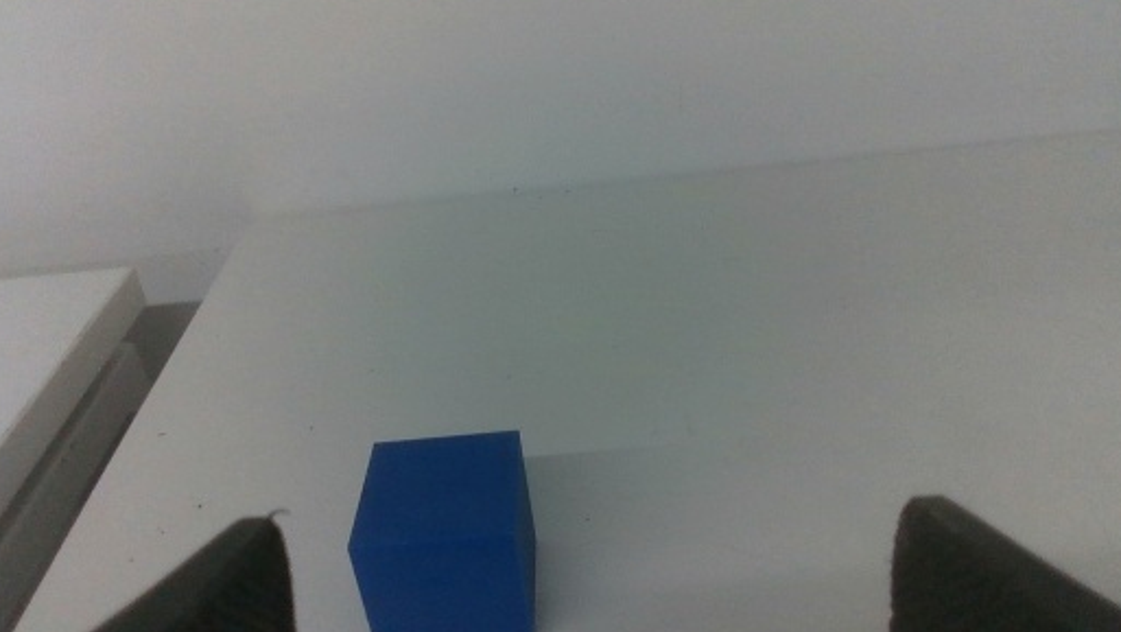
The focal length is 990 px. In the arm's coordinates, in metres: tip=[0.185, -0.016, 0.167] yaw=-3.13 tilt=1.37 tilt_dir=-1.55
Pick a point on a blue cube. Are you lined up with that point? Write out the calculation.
Blue cube: pixel (444, 525)
Spot straight below the gripper: below the image
Gap right in the image ≈ -0.043 m
Gap up in the image ≈ 0.130 m
Image right, in the arm's axes = (cos(yaw), sin(yaw)) = (cos(-3.13), sin(-3.13)) = (-1.000, -0.012)
Image up, in the arm's axes = (-sin(yaw), cos(yaw)) = (0.012, -1.000)
Move = gap right × image right + gap up × image up = -0.043 × (-1.000, -0.012) + 0.130 × (0.012, -1.000) = (0.045, -0.129) m
New position = tip + move = (0.185, -0.016) + (0.045, -0.129) = (0.230, -0.145) m
Length of the move = √(0.045² + (-0.129)²) = 0.137 m
Lined up (within 0.02 m)? 0.137 ≥ 0.02, so no
